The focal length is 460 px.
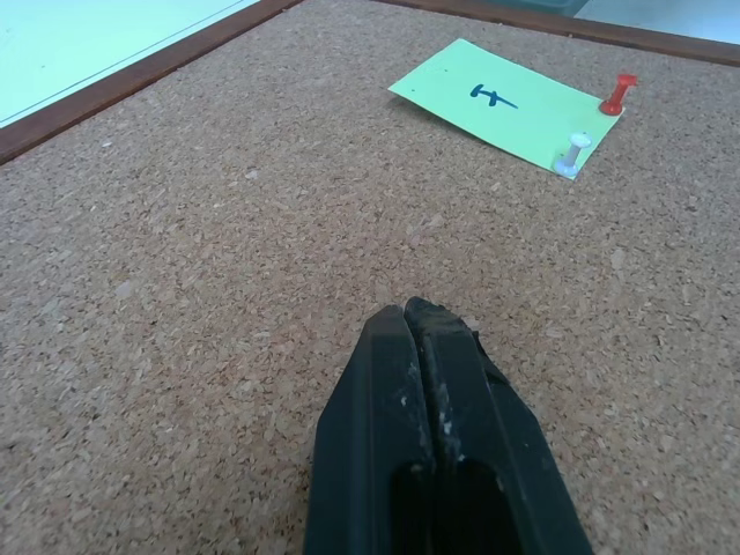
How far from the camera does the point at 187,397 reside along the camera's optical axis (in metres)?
0.10

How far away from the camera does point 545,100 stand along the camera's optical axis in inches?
6.88

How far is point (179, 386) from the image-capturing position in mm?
100

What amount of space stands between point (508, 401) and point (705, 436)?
0.178 ft

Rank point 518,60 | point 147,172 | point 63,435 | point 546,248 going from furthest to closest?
1. point 518,60
2. point 147,172
3. point 546,248
4. point 63,435

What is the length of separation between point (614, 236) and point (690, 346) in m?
0.04

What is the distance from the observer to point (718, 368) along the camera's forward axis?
10.2 centimetres

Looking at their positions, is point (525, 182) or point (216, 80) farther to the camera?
point (216, 80)

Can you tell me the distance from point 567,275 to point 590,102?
92 millimetres

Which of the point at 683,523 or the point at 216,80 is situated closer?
the point at 683,523

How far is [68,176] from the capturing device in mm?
149

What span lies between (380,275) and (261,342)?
0.04 metres

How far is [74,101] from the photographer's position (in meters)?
0.18

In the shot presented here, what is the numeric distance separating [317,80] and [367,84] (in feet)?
0.07

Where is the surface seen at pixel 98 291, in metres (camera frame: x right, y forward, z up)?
(-0.070, 0.117, -0.003)

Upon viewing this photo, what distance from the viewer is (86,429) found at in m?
0.09

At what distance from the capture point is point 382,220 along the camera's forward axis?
13.2 centimetres

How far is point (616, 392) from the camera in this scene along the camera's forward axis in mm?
98

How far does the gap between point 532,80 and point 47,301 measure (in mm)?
185

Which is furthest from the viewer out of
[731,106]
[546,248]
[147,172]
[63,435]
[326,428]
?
[731,106]

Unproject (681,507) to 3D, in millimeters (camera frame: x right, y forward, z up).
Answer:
(59, 84, -43)

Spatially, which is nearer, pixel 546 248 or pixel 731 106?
pixel 546 248

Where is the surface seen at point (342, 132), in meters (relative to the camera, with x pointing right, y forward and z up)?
(-0.010, 0.162, 0.053)
